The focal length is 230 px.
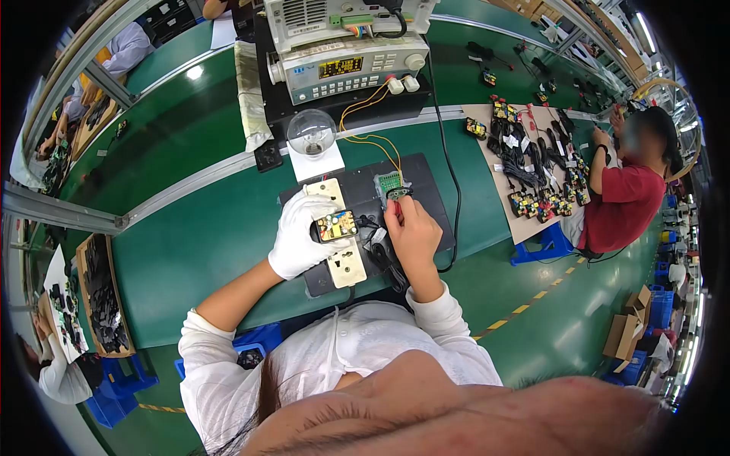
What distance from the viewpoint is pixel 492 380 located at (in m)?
0.222

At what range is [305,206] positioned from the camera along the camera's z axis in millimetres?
317

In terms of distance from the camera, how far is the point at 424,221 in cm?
33.3

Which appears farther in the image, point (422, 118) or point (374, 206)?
point (422, 118)

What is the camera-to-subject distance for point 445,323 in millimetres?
403

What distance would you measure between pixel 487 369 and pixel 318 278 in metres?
0.300

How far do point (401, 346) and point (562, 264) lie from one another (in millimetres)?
1975

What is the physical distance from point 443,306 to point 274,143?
0.441 meters

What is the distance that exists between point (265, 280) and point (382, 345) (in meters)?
0.201

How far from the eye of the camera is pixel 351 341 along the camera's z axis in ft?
0.943

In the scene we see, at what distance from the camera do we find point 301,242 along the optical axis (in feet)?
1.049

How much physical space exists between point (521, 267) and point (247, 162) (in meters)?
1.695

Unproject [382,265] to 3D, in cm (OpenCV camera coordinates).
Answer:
(3.5, 4.7, 37.7)

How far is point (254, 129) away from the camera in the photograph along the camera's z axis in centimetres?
37.1

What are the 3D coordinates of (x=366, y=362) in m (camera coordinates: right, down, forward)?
(0.007, 0.151, 0.252)

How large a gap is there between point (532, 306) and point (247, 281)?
6.400 feet

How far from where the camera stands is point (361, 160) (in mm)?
400

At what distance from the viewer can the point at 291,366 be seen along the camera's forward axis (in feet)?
0.805

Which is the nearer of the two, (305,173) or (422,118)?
(305,173)

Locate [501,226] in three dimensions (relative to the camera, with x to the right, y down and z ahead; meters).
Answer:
(0.317, -0.023, 0.456)
